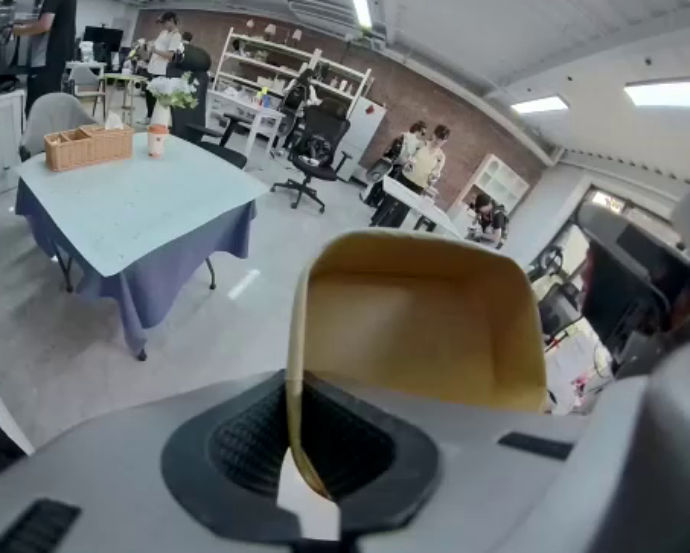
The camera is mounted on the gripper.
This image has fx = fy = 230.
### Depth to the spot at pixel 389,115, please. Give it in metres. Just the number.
3.867

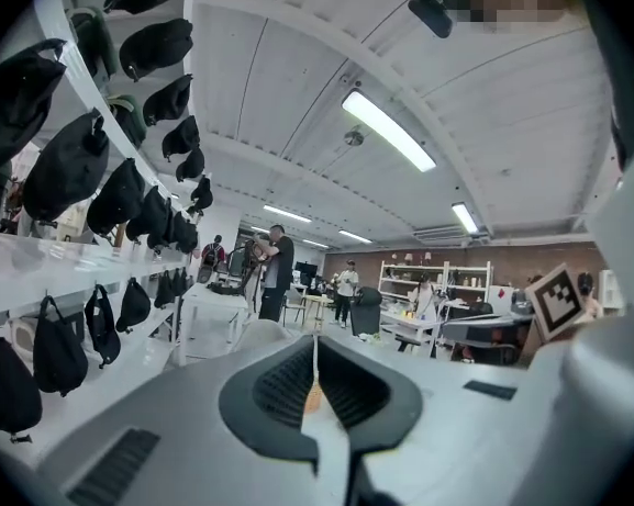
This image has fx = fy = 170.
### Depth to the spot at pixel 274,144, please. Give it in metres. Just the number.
2.230

